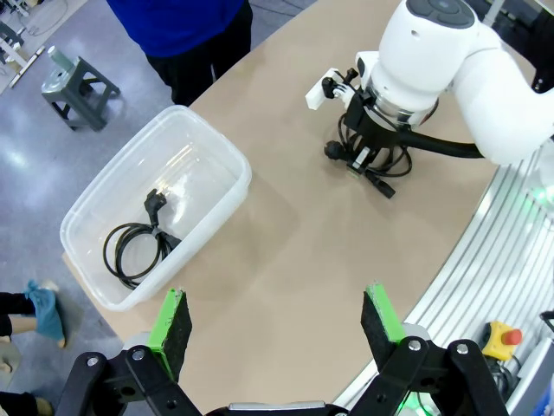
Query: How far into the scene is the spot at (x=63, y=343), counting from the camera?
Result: 1387 mm
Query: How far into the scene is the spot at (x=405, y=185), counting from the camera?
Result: 559 mm
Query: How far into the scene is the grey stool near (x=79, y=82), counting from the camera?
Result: 1400 mm
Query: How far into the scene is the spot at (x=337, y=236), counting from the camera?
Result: 546 mm
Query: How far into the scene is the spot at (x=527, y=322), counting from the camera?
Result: 589 mm
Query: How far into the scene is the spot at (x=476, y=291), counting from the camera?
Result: 627 mm
